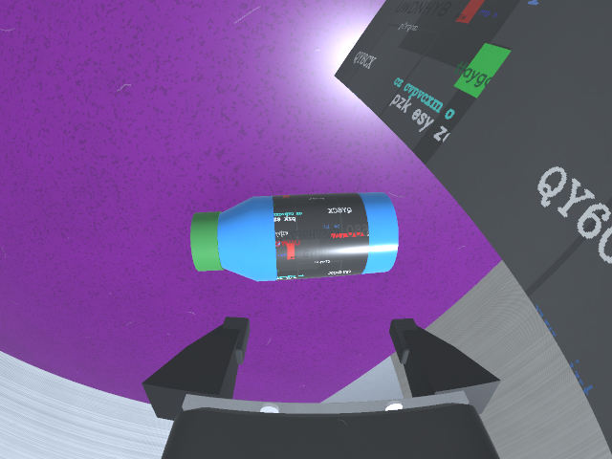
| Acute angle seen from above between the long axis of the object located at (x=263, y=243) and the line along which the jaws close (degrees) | 0° |
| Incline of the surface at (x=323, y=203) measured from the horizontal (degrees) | 86° |
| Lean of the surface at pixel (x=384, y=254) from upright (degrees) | 81° |
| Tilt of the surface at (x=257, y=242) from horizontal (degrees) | 36° |
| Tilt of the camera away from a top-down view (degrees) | 40° |
